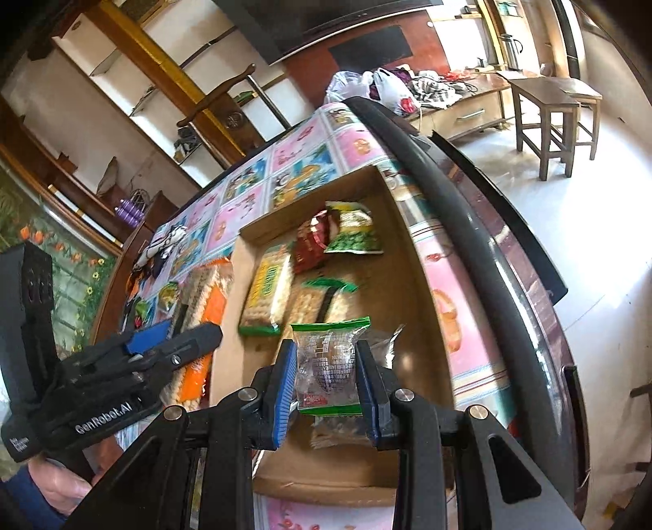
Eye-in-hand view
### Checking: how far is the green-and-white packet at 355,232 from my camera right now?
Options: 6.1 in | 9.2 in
9.2 in

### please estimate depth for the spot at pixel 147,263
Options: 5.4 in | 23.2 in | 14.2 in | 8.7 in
23.2 in

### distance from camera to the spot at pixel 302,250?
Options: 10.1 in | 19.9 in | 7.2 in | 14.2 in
10.1 in

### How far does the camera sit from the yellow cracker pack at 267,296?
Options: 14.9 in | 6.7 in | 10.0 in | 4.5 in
10.0 in

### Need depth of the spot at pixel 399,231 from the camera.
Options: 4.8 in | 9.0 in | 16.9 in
9.0 in

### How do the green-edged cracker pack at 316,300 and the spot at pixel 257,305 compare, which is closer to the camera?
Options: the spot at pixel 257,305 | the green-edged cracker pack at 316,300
the green-edged cracker pack at 316,300

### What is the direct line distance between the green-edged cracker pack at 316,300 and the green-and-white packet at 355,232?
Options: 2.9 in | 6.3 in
2.9 in

